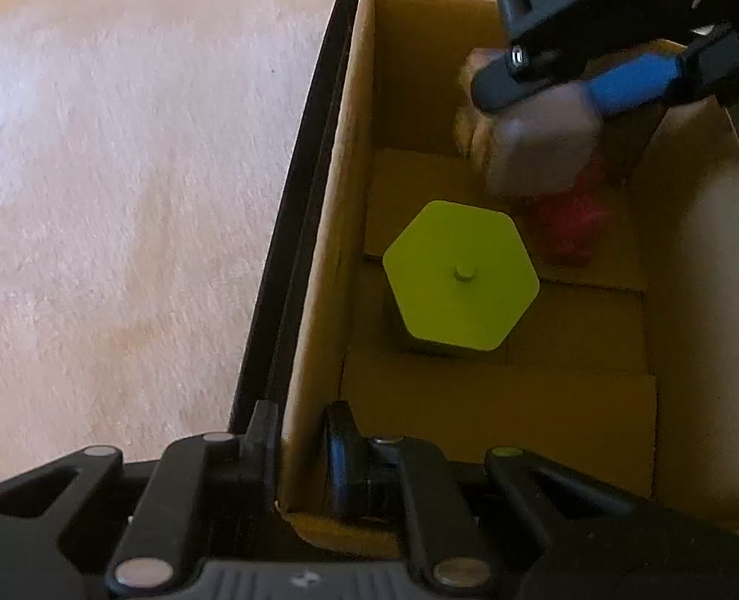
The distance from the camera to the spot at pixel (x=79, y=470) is eight centimetres.
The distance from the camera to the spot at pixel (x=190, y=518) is seven centimetres.
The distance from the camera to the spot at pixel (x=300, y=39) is thirty-five centimetres.
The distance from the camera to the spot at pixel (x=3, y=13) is thirty-nine centimetres.
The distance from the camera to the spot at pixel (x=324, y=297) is fifteen centimetres.
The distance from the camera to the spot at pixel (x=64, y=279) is twenty-six centimetres.
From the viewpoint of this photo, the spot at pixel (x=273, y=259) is twenty-three centimetres away.
